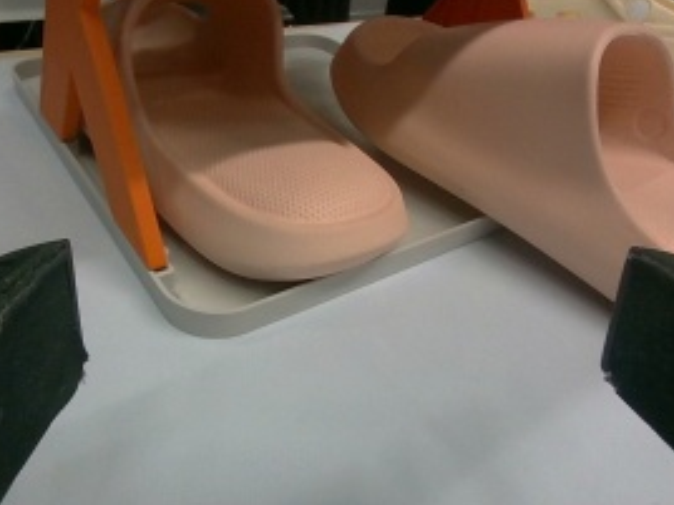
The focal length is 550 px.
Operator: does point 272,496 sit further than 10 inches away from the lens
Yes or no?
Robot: no
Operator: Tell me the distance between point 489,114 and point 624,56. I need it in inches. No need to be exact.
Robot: About 3 inches apart.
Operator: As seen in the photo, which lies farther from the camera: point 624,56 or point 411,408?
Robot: Point 624,56.
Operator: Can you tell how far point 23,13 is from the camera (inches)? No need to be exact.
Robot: About 61 inches.
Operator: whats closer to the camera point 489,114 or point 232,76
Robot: Point 489,114, by the look of it.
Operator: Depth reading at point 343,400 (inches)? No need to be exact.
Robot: 7 inches from the camera.
